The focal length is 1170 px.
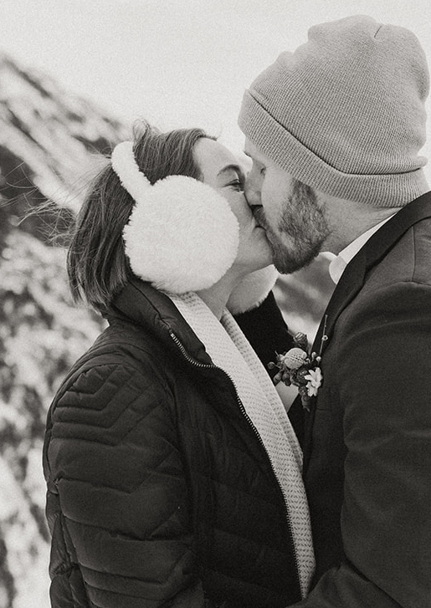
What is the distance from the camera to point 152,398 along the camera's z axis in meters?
1.27

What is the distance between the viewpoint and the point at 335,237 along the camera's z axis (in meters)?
1.43

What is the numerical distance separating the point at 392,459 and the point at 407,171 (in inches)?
15.3

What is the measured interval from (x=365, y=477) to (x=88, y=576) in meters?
0.32

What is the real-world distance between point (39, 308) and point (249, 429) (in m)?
2.27

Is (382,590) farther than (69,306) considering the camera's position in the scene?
No

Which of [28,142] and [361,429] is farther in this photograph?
[28,142]

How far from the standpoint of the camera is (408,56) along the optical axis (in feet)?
4.64

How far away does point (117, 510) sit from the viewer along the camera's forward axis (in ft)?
4.01

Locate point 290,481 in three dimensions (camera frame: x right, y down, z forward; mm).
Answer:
(87, 206, 1349)

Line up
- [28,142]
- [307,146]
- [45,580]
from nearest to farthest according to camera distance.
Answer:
1. [307,146]
2. [45,580]
3. [28,142]

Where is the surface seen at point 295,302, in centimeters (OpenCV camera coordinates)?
(25, -1, 367)

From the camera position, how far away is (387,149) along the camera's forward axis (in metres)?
1.38

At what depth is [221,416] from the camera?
135cm

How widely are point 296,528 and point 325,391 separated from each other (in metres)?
0.17

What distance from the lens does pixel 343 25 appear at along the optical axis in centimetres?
142

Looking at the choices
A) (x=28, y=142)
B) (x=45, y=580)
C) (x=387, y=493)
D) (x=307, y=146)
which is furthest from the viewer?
(x=28, y=142)

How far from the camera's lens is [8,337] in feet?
11.4

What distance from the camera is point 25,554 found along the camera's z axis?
3238 mm

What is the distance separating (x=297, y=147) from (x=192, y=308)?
0.23 metres

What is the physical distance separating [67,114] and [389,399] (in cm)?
300

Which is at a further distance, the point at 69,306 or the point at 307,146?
the point at 69,306

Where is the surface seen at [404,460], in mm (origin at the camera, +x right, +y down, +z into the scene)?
(192, 158, 1170)
